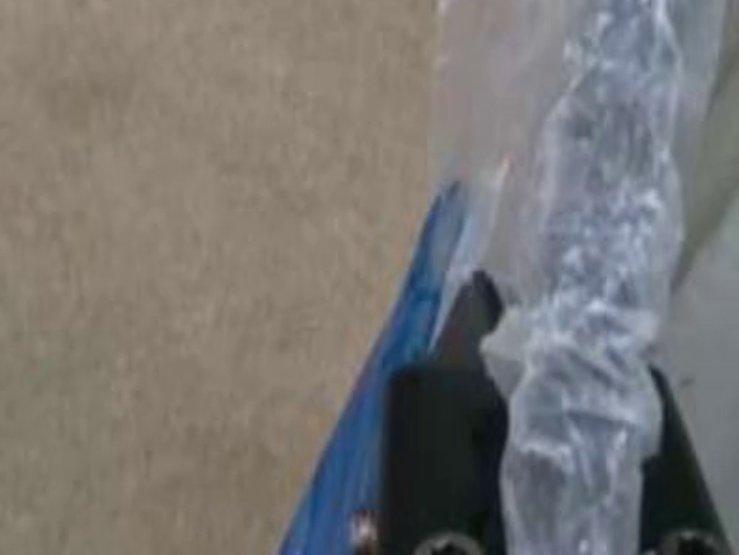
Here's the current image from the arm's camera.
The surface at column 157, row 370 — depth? 46.3 centimetres.
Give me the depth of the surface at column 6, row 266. 48.1 centimetres.
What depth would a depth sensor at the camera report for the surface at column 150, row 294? 48.2 centimetres.
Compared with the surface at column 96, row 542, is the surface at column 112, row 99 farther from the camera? Yes.
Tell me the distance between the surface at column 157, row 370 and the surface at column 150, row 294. 3.5 centimetres.
